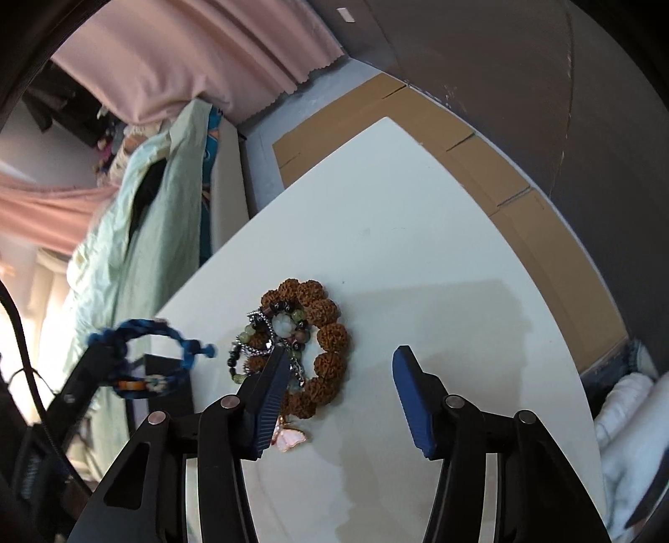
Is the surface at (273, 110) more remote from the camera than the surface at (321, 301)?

yes

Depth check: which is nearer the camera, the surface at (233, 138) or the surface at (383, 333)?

It looks like the surface at (383, 333) is nearer.

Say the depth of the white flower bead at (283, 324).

I'd estimate 17.4 centimeters.

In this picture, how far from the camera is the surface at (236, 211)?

It's about 79.9 centimeters away.

